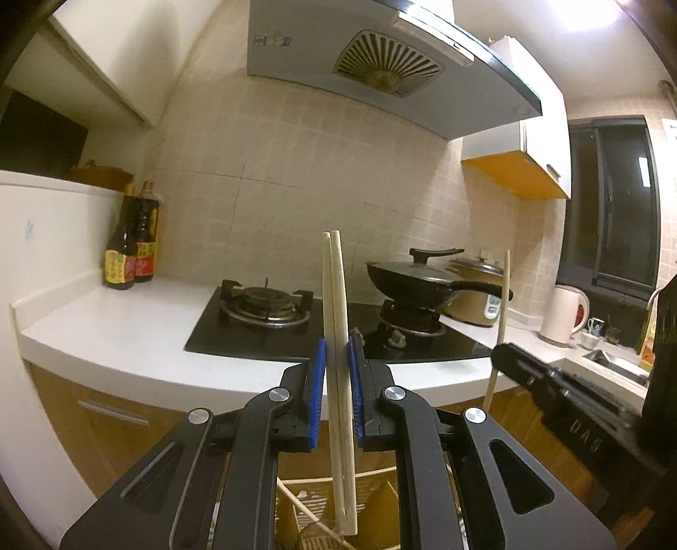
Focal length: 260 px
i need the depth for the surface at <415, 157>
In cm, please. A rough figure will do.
Close to 96 centimeters.
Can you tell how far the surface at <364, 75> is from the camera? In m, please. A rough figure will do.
About 0.66 meters from the camera.
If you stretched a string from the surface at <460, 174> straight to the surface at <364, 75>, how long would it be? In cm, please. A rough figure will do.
That's roughly 64 centimeters.
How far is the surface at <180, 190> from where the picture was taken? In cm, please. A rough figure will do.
72 centimeters.
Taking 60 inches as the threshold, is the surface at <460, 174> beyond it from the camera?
No.
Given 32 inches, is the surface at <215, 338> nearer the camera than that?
Yes.
